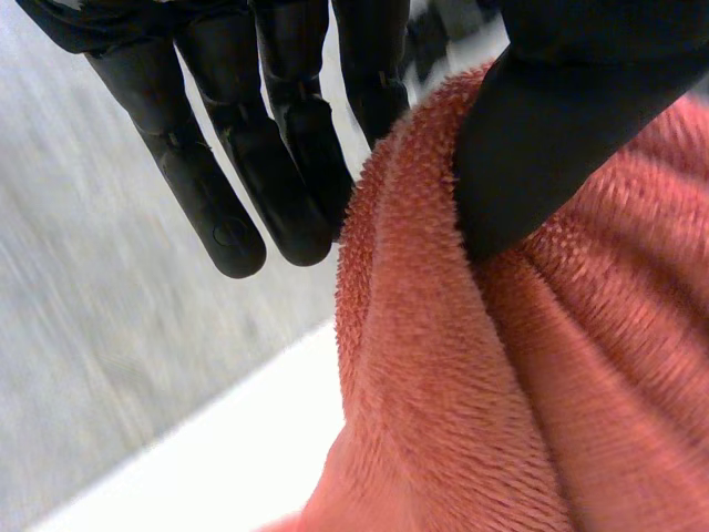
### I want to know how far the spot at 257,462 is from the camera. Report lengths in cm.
43.6 centimetres, roughly.

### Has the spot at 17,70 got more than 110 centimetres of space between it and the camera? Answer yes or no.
no

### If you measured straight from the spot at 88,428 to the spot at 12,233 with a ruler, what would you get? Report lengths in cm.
Around 25.9 centimetres, point to point.

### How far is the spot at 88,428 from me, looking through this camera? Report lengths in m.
I'd say 0.548 metres.

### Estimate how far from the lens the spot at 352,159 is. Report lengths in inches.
33.6 inches from the camera.

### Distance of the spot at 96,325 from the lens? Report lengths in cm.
That's 56.6 centimetres.

